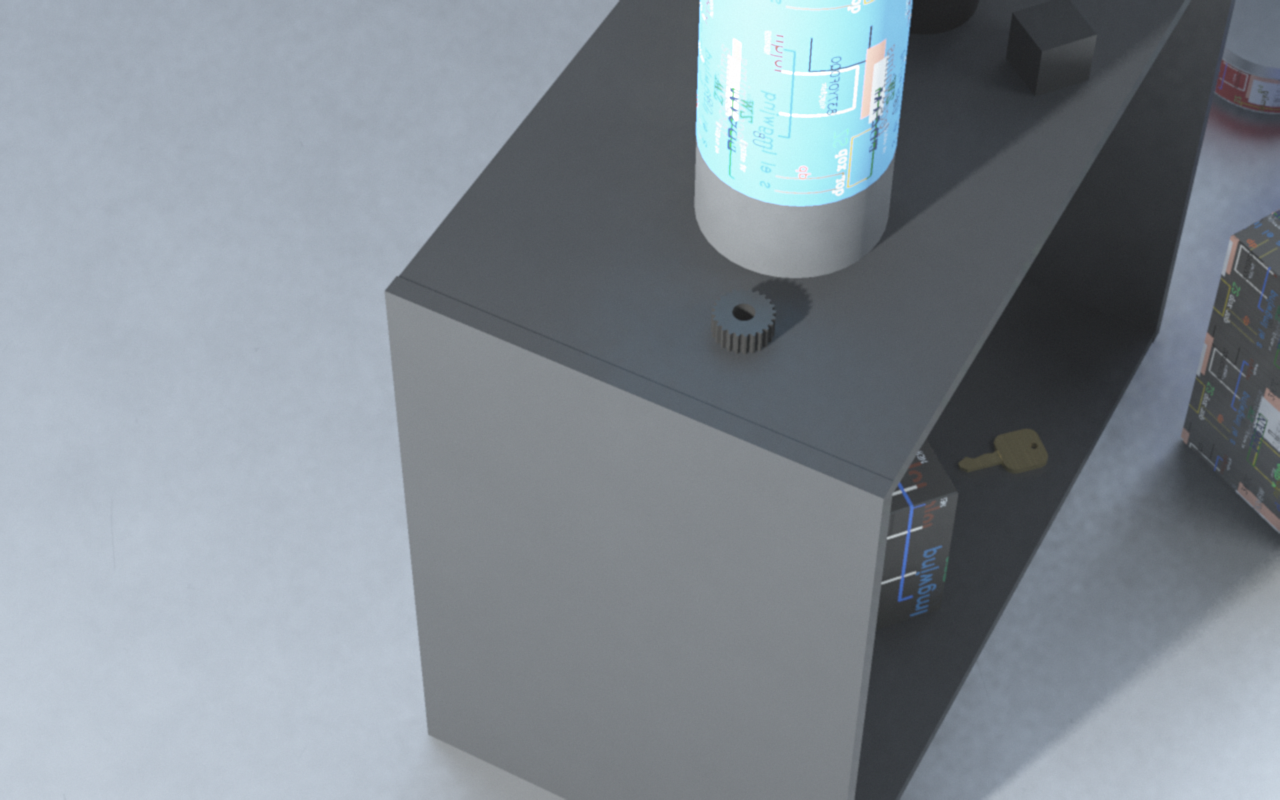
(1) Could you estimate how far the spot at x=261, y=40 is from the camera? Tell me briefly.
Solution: 159 centimetres.
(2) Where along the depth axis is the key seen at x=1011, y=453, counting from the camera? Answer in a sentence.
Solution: The key seen at x=1011, y=453 sits about 138 centimetres away.
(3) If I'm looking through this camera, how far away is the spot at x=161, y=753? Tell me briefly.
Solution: Roughly 128 centimetres.
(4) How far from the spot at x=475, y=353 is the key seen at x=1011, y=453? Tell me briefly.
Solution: Looks like 42 centimetres.
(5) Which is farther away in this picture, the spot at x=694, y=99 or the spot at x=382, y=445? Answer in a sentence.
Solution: I think the spot at x=382, y=445.
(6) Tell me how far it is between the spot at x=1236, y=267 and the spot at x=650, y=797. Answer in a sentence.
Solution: I'd say 37 centimetres.
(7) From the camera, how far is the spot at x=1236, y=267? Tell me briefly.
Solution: Maybe 129 centimetres.
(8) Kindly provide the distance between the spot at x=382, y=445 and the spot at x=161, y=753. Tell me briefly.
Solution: Around 21 centimetres, point to point.
